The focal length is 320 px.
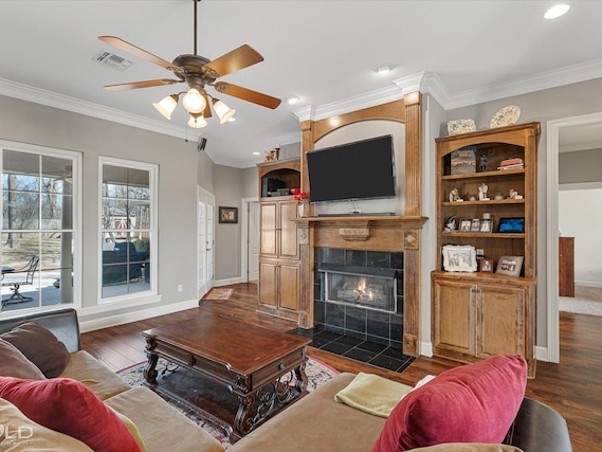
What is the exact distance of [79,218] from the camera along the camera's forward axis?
410cm

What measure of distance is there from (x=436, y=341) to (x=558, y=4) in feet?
9.87

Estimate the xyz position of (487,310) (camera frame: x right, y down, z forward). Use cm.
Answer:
(180, 82, 314)

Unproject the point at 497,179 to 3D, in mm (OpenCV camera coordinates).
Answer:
(2185, -517, 3608)

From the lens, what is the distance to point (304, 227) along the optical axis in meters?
4.36

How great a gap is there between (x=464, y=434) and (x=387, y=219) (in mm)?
2817

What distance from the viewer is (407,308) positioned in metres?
3.48

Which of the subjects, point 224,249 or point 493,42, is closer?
point 493,42

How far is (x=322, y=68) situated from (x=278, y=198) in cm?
225

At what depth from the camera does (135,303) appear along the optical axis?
4.62 m

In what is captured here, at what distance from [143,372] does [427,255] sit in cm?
303

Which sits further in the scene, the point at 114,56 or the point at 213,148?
the point at 213,148

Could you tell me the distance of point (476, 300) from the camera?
3.19 metres

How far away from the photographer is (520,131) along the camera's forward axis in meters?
3.21

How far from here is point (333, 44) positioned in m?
2.78

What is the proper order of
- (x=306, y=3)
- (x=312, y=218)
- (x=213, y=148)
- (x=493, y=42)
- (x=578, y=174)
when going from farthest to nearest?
(x=213, y=148)
(x=578, y=174)
(x=312, y=218)
(x=493, y=42)
(x=306, y=3)

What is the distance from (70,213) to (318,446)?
166 inches

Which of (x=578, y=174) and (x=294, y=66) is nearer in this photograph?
(x=294, y=66)

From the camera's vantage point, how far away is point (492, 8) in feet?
7.56

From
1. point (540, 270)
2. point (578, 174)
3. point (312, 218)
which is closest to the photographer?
point (540, 270)

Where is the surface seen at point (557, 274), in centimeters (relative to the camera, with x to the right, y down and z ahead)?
(254, 48, 322)

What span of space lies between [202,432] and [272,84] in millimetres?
3227

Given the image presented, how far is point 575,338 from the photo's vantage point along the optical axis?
396 centimetres
